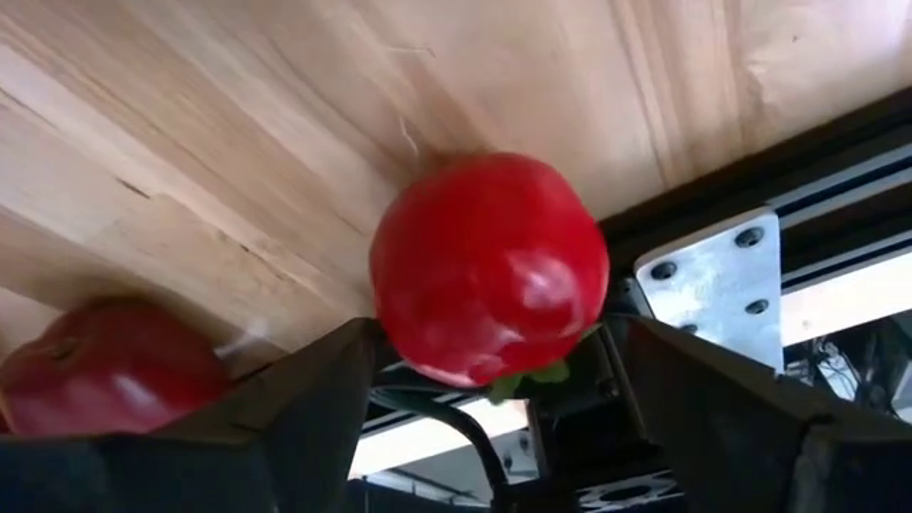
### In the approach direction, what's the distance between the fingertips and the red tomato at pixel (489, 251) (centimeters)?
0.7 centimeters

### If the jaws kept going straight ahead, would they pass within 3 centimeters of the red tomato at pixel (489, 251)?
yes

